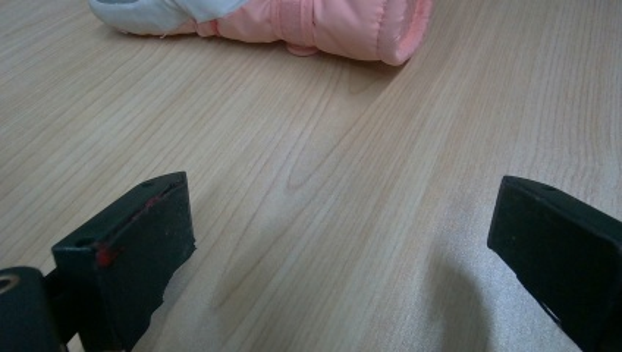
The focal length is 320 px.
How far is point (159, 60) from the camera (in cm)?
17.9
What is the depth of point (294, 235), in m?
0.12
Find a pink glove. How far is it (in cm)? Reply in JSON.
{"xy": [361, 30], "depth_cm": 13.7}
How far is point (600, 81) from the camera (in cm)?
14.6
